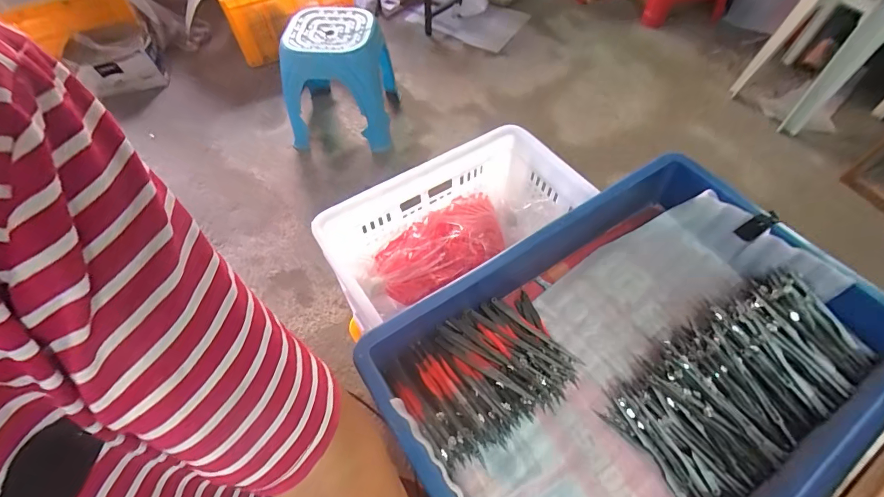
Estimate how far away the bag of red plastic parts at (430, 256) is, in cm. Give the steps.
Opposite edges: (379, 283), (497, 214)
Actual size ≈ 19.3 cm
Size in the image = √((497 - 379)² + (283 - 214)²) = 137 px
Focal length ≈ 400 px
Distance from the camera = focal length · actual size / size in the image = 400 · 19.3 / 137 = 56.4 cm
